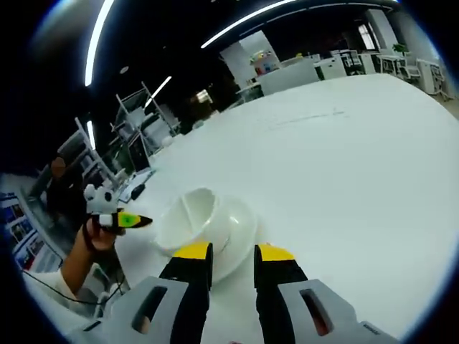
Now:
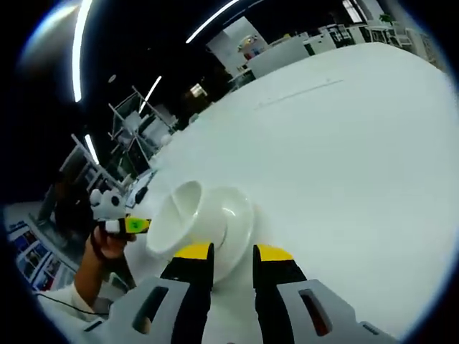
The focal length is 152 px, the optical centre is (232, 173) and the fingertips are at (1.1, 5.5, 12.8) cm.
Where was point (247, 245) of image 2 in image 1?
[248, 251]
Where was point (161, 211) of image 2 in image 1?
[169, 213]
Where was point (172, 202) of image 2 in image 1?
[182, 206]
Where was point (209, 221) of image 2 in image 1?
[217, 228]
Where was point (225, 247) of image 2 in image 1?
[227, 251]
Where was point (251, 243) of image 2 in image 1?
[252, 247]
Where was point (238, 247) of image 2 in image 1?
[239, 252]
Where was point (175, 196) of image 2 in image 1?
[186, 201]
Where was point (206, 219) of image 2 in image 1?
[215, 227]
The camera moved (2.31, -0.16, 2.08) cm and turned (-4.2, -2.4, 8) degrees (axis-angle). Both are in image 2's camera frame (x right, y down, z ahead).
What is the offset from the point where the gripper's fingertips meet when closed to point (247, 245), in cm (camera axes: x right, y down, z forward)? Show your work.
Same point in image 1: (248, 251)
Lens distortion: too large to triangulate
Depth by eye ≈ 16.0 cm
Right of the camera ≈ 1.7 cm
Down from the camera ≈ 8.4 cm
From the fingertips = (right, down, depth) - fingertips = (1.7, 8.4, 16.0) - (1.1, 5.5, 12.8) = (0.6, 2.9, 3.2) cm
Between the fingers? no
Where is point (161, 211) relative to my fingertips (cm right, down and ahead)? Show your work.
Same point in image 1: (169, 213)
Lens distortion: too large to triangulate
Depth by eye ≈ 18.9 cm
Right of the camera ≈ -9.8 cm
Down from the camera ≈ 5.2 cm
From the fingertips = (right, down, depth) - fingertips = (-9.8, 5.2, 18.9) - (1.1, 5.5, 12.8) = (-10.9, -0.3, 6.1) cm
Between the fingers? no
